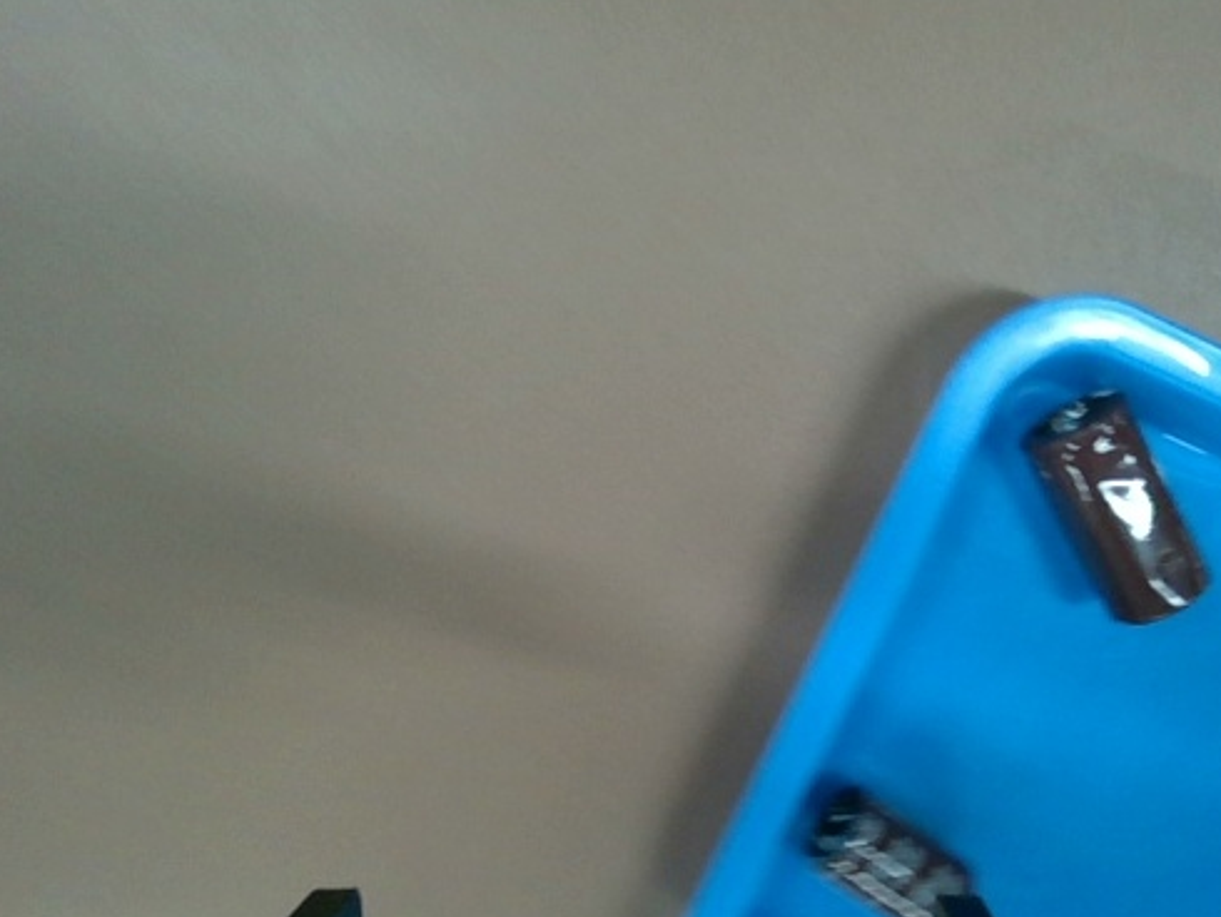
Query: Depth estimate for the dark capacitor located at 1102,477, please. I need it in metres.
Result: 0.253 metres.
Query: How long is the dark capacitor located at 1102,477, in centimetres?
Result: 6.5 centimetres.
